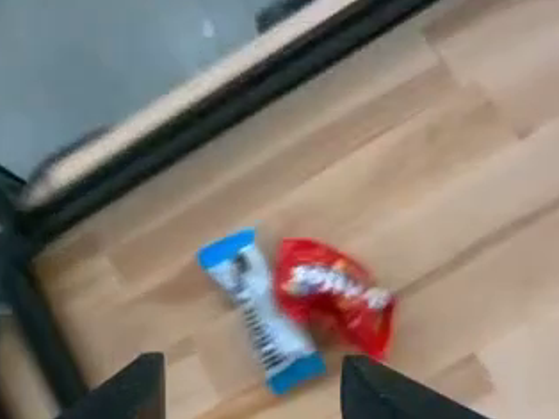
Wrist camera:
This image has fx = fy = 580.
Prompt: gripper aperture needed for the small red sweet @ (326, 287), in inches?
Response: 1.4 inches

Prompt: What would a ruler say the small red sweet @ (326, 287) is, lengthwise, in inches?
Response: 2.6 inches

